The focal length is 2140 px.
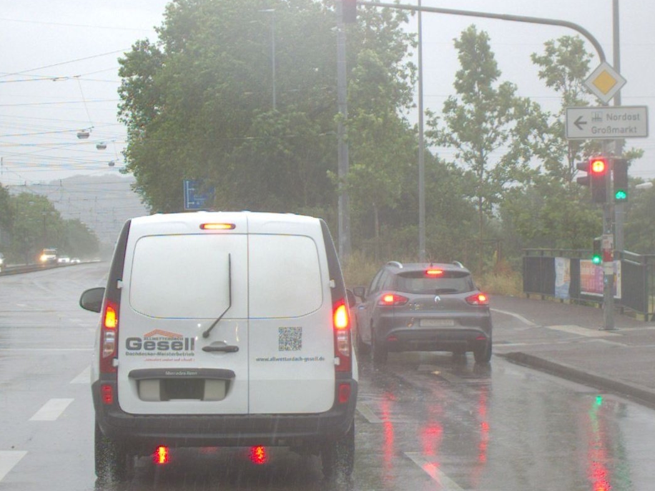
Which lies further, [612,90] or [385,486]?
[612,90]

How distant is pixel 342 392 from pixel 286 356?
16.9 inches

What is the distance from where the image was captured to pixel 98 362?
13675 millimetres

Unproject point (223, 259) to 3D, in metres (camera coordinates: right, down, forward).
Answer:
(-0.67, 0.09, 13.66)

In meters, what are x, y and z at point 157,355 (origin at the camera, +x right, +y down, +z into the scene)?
(-1.09, 0.70, 13.64)

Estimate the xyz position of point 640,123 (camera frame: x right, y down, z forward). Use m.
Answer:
(5.78, -2.24, 39.63)

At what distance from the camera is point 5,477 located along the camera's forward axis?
47.2 feet

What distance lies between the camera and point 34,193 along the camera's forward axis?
536 inches

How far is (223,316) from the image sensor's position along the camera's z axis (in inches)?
537

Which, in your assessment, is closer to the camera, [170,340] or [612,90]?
[170,340]

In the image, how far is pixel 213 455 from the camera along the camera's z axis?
1364 centimetres

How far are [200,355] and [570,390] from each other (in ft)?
87.8

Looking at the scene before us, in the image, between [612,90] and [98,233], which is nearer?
[98,233]

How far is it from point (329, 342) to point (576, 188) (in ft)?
145

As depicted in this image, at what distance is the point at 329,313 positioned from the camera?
13.7 meters

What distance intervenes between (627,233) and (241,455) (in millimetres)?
26848

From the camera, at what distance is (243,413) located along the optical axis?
536 inches

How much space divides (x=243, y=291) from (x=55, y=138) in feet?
5.03

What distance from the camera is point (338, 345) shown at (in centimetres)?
1371

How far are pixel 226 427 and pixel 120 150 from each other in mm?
1884

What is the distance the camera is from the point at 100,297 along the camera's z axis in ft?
44.8
